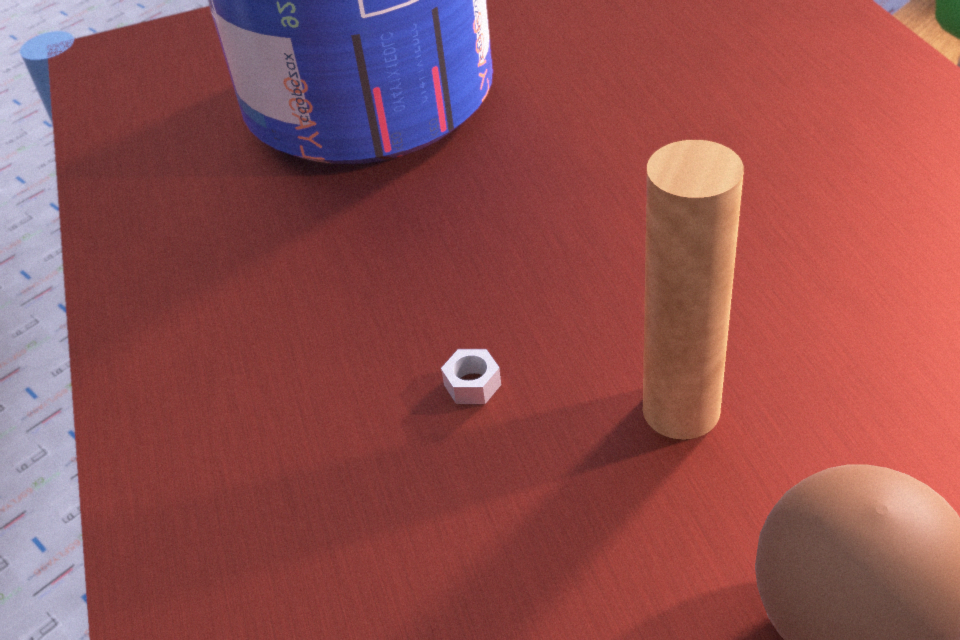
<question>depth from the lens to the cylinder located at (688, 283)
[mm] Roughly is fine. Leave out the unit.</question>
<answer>221</answer>
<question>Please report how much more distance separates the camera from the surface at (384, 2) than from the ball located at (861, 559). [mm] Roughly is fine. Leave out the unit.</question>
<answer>118</answer>
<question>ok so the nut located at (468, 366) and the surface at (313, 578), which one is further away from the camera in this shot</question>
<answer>nut located at (468, 366)</answer>
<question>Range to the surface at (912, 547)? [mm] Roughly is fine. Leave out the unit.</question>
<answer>187</answer>
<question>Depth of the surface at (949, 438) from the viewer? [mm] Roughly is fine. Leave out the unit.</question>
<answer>250</answer>
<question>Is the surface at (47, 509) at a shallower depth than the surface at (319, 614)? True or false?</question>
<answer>False</answer>
